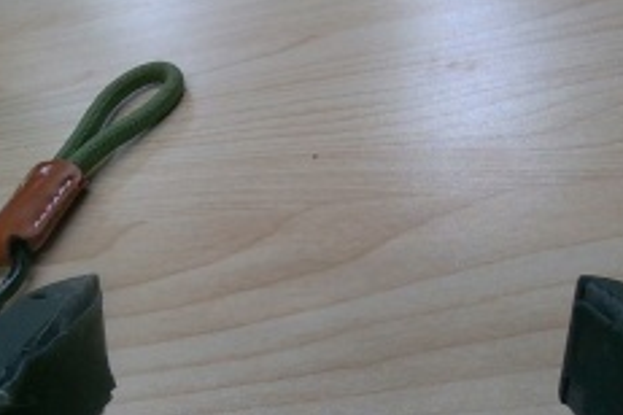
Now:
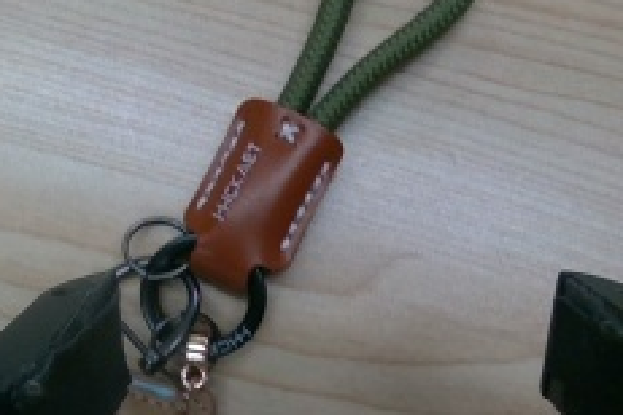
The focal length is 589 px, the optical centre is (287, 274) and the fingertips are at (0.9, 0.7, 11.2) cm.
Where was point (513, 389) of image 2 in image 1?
[217, 278]
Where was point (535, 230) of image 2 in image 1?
[225, 186]
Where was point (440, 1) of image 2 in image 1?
[153, 100]
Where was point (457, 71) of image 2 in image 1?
[172, 134]
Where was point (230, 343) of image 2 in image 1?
out of view
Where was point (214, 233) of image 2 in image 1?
out of view
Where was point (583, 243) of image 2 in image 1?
[262, 183]
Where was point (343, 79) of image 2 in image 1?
[93, 142]
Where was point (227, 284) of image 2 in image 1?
out of view
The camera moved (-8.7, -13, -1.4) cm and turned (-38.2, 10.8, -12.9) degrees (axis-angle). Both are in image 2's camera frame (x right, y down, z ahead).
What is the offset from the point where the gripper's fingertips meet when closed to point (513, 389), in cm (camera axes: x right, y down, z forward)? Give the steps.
Match in image 1: (217, 278)
Lens distortion: small
Corrected for the turn = (217, 278) rotated by (38.2, -10.8, 12.9) degrees = (116, -233)
Disparity in y = -233 - 389 = -622 px
Pixels from centre = -233 - 274 = -507 px
Depth = (focal length * move down - pixels from centre * move ahead) / disparity = (589 * (-13) - (-507) * (-1.4)) / (-622) = (-7657 - 709.8) / (-622) = -8366.8 / (-622) = 13.5 cm
Right of the camera = (x - centre x) * depth / focal length = (513 - 287) * 13.5 / 589 = 5.2 cm
Down from the camera = (y - centre y) * depth / focal length = (389 - 274) * 13.5 / 589 = 2.6 cm
Offset = (right, down, depth) - fingertips = (5.2, 2.6, 13.5) - (0.9, 0.7, 11.2) = (4.3, 1.9, 2.3) cm
Between the fingers? no
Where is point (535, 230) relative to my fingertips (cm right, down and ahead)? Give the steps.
Match in image 1: (225, 186)
Lens distortion: small
Corrected for the turn = (225, 186) rotated by (38.2, -10.8, 12.9) degrees = (142, -407)
Disparity in y = -407 - 230 = -637 px
Pixels from centre = -407 - 274 = -681 px
Depth = (focal length * move down - pixels from centre * move ahead) / disparity = (589 * (-13) - (-681) * (-1.4)) / (-637) = (-7657 - 953.4) / (-637) = -8610.4 / (-637) = 13.5 cm
Right of the camera = (x - centre x) * depth / focal length = (535 - 287) * 13.5 / 589 = 5.7 cm
Down from the camera = (y - centre y) * depth / focal length = (230 - 274) * 13.5 / 589 = -1.0 cm
Offset = (right, down, depth) - fingertips = (5.7, -1.0, 13.5) - (0.9, 0.7, 11.2) = (4.8, -1.7, 2.3) cm
Between the fingers? no
